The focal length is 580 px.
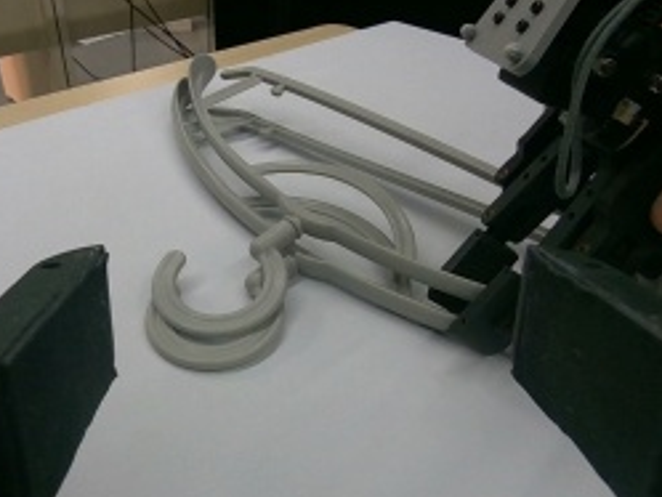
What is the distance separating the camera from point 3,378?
62mm

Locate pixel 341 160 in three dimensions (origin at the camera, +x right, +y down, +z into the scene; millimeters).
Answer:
(6, -59, 393)

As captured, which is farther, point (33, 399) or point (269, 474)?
point (269, 474)

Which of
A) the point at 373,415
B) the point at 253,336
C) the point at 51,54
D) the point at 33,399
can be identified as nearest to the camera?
the point at 33,399

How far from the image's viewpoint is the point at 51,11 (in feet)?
5.018

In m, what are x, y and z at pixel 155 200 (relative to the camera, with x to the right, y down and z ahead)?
(-0.110, -0.030, 0.350)

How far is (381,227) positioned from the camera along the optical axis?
0.344 meters

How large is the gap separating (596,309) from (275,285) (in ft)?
0.652

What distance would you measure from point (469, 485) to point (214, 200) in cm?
21.9

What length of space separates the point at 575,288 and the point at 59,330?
0.074 metres

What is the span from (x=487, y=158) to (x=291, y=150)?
14.1cm

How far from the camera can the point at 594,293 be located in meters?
0.085

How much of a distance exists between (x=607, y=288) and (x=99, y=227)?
0.959ft

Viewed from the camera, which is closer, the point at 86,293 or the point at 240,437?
the point at 86,293

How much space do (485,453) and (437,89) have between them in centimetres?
37.7

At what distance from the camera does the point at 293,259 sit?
0.299 m

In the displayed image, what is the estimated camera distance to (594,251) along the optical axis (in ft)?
0.673

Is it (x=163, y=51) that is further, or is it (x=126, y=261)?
(x=163, y=51)

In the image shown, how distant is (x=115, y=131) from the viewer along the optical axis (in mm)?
422

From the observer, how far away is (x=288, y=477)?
0.209 metres

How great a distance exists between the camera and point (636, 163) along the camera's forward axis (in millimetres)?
202

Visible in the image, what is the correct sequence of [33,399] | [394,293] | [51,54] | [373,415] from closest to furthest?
[33,399]
[373,415]
[394,293]
[51,54]

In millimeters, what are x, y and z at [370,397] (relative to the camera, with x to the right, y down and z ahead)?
(16, 62, 243)
